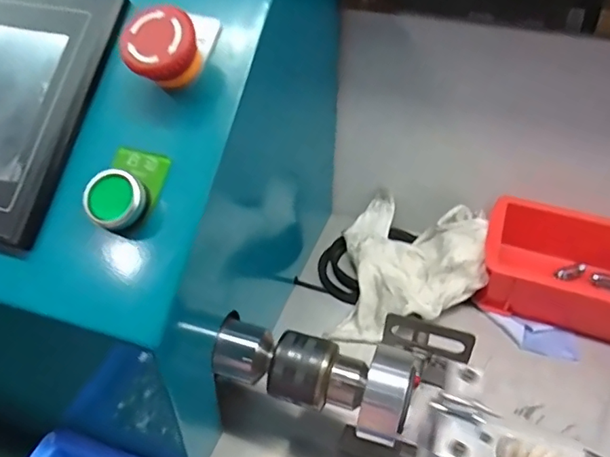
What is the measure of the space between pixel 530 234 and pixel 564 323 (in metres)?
0.084

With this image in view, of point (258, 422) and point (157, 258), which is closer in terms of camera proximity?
point (157, 258)

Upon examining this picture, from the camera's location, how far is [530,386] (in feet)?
1.261

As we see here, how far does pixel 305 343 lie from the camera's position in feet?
1.004

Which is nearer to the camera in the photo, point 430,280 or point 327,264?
point 430,280

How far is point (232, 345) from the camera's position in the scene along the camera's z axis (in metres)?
0.309

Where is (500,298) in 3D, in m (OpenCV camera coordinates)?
(0.160, 0.057, 0.428)

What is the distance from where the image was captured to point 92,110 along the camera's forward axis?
0.282m

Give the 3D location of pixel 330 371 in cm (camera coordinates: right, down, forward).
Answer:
(1.4, 8.1, 29.6)

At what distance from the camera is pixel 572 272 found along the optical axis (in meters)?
0.457

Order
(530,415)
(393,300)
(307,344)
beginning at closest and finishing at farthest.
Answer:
1. (307,344)
2. (530,415)
3. (393,300)

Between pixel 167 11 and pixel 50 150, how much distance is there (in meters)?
0.093

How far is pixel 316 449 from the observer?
0.358 meters

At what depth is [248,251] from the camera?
1.577 ft

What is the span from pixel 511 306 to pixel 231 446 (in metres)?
0.245

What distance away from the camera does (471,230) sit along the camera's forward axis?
442 millimetres

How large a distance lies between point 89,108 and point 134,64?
46mm

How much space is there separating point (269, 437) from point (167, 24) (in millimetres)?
271

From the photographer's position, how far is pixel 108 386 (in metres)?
0.369

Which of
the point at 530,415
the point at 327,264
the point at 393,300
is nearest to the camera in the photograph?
the point at 530,415

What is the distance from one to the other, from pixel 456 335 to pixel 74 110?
0.887ft

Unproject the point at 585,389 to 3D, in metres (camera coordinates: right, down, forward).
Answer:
(0.206, 0.118, 0.383)

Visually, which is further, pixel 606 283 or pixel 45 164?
pixel 606 283
